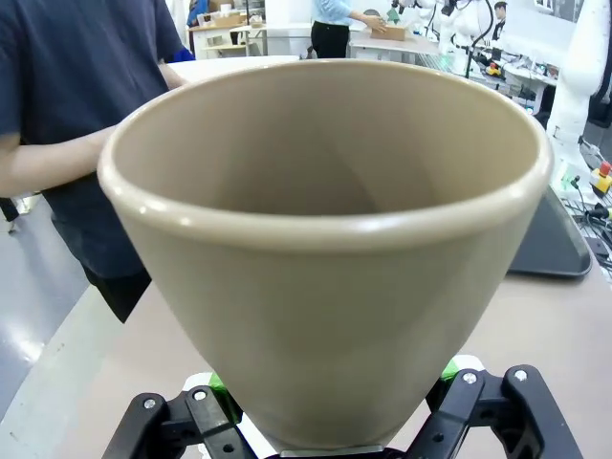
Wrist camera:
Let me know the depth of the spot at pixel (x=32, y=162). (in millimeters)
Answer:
377
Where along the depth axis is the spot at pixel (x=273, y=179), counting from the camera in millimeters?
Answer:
108
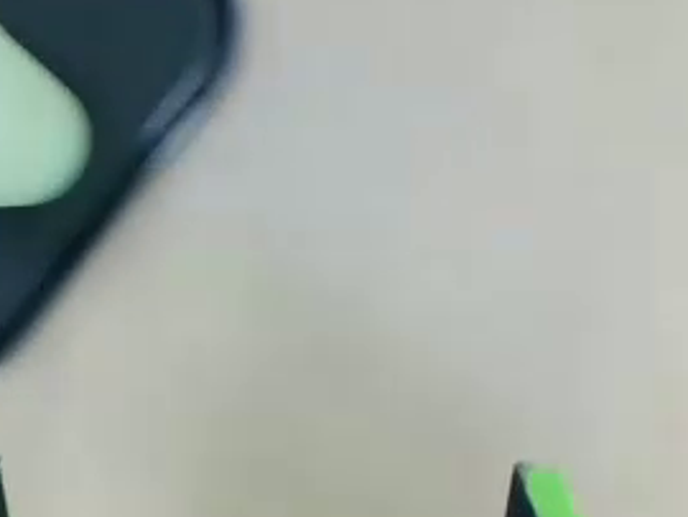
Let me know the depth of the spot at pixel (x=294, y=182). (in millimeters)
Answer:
430
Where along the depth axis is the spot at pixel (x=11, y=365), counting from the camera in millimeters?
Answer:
429
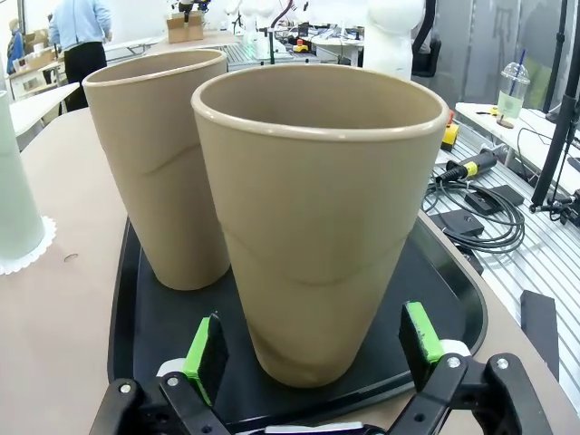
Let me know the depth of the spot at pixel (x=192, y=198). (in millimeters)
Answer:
188
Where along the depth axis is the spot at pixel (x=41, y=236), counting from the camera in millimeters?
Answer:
276
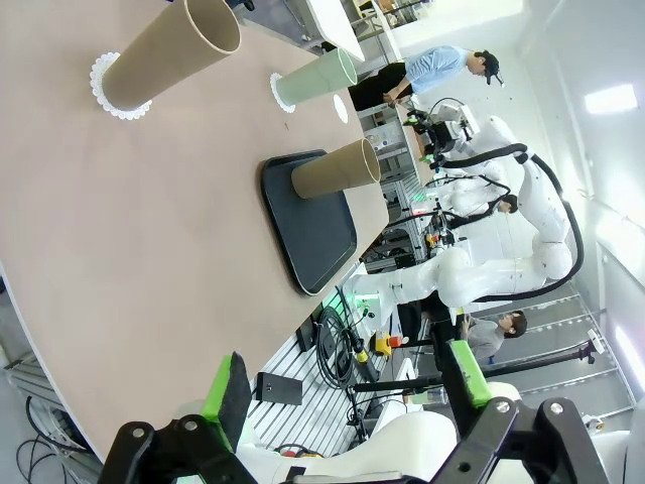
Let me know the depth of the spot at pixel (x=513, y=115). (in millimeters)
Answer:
4416
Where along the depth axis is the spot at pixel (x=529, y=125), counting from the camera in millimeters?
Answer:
4359
